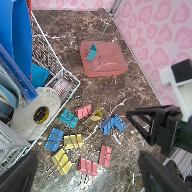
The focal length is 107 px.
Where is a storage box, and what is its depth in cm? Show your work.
Location: (110, 69)
Edge pixels: (102, 41), (104, 76)
Apparent size = sqrt((104 - 102)^2 + (76 - 41)^2) = 35 px
Physical size ≈ 15.2 cm
Depth = focal length * physical size / apparent size = 107 * 15.2 / 35 = 46.5 cm
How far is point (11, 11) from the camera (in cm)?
13.8
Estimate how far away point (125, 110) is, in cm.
41.4
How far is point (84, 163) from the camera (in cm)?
29.6
